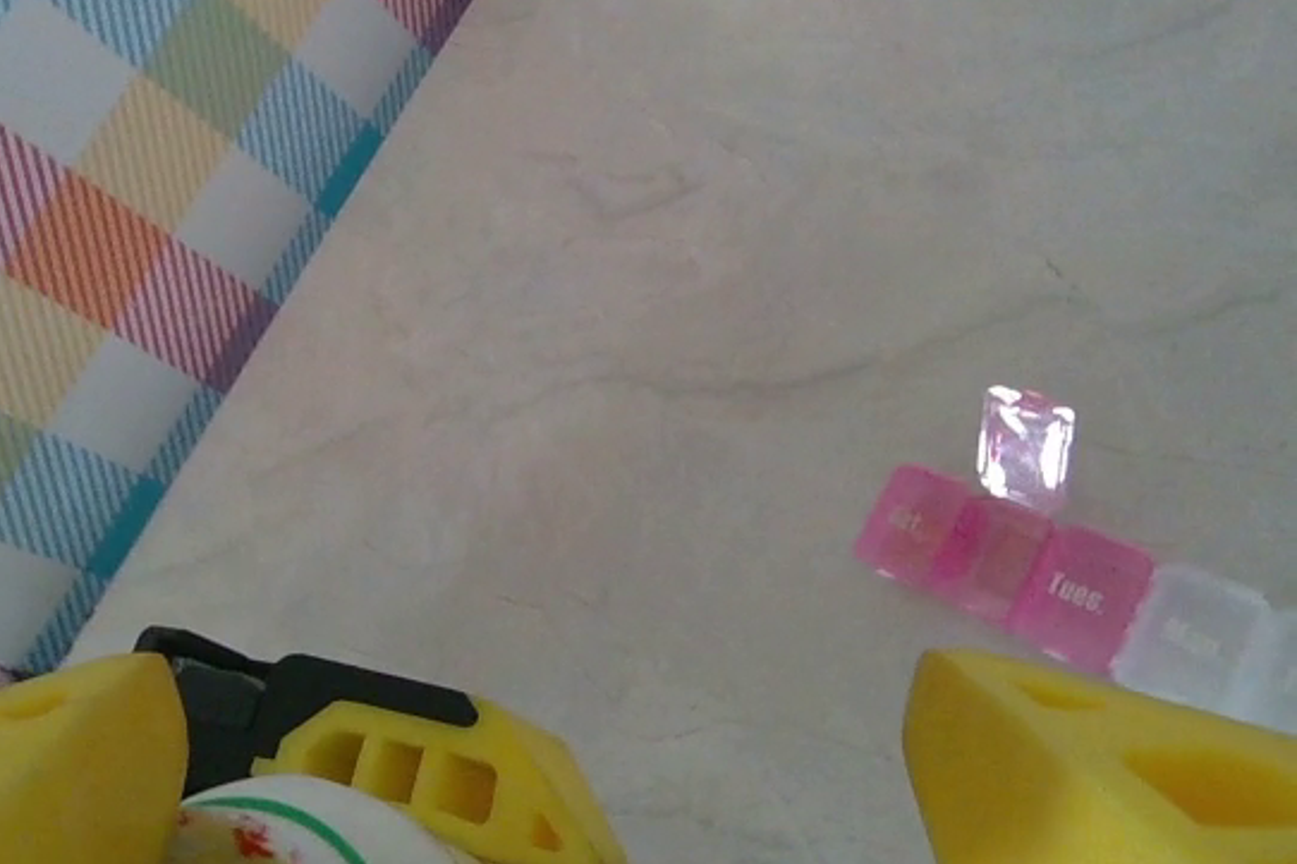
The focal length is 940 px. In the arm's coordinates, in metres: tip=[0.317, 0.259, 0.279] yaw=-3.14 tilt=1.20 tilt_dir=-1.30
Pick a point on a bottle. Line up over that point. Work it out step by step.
Bottle: pixel (281, 862)
Where the gripper would land: below the image
Offset right in the image: about -0.031 m
Offset up in the image: about -0.011 m, after correcting for the viewing angle (in raw pixels, the point is above the landing spot)
Image right, in the arm's axes = (cos(yaw), sin(yaw)) = (cos(-3.14), sin(-3.14)) = (-1.000, -0.002)
Image up, in the arm's axes = (-sin(yaw), cos(yaw)) = (0.002, -1.000)
Move = offset right * image right + offset up * image up = -0.031 * (-1.000, -0.002) + (-0.011) * (0.002, -1.000) = (0.031, 0.011) m
Target = tip + move = (0.317, 0.259) + (0.031, 0.011) = (0.348, 0.270) m
Distance to move = sqrt(0.031^2 + 0.011^2) = 0.033 m
Already lined up (within 0.02 m)? 0.033 >= 0.02, so no
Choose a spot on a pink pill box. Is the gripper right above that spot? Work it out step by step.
Pink pill box: pixel (999, 558)
Where the gripper would land: below the image
Offset right in the image: about 0.015 m
Offset up in the image: about 0.104 m
Image right, in the arm's axes = (cos(yaw), sin(yaw)) = (cos(-3.14), sin(-3.14)) = (-1.000, -0.002)
Image up, in the arm's axes = (-sin(yaw), cos(yaw)) = (0.002, -1.000)
Move = offset right * image right + offset up * image up = 0.015 * (-1.000, -0.002) + 0.104 * (0.002, -1.000) = (-0.015, -0.104) m
Target = tip + move = (0.317, 0.259) + (-0.015, -0.104) = (0.302, 0.155) m
Distance to move = sqrt((-0.015)^2 + (-0.104)^2) = 0.105 m
Lined up (within 0.02 m)? 0.105 >= 0.02, so no
